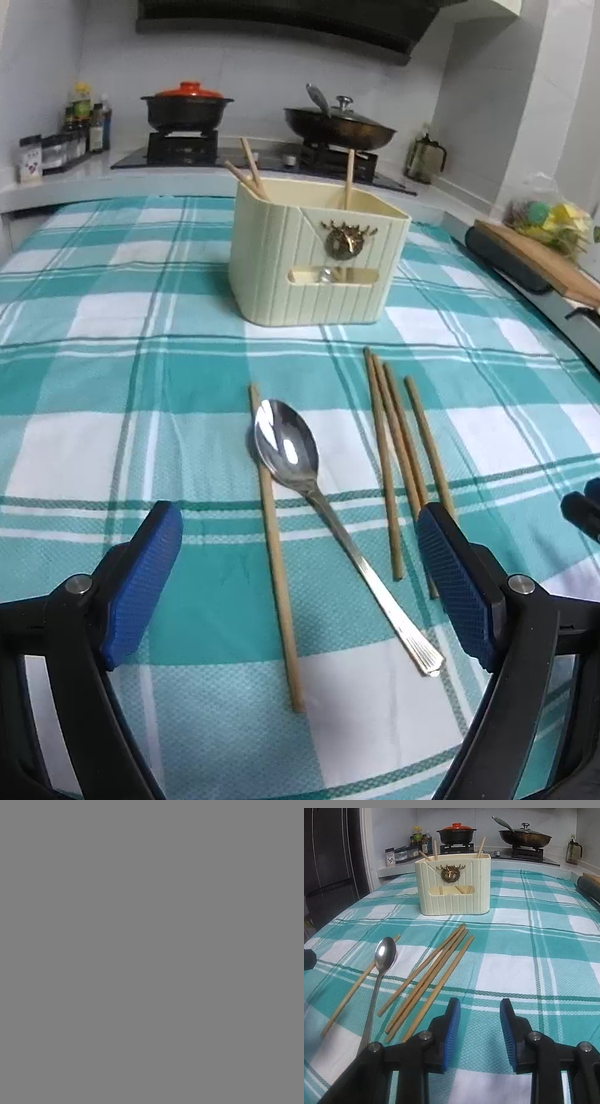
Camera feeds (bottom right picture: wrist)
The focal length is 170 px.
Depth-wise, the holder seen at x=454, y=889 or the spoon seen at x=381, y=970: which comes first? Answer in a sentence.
Between the spoon seen at x=381, y=970 and the holder seen at x=454, y=889, the nearer to the camera turns out to be the spoon.
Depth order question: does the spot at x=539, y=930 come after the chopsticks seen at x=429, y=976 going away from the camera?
yep
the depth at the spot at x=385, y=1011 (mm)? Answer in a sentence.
The spot at x=385, y=1011 has a depth from the camera of 191 mm.
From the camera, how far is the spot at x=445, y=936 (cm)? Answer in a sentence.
The spot at x=445, y=936 is at a depth of 30.4 cm.
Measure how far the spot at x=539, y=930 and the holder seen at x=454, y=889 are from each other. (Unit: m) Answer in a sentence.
The real-world distance between the spot at x=539, y=930 and the holder seen at x=454, y=889 is approximately 0.190 m.
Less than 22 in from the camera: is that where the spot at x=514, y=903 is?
yep
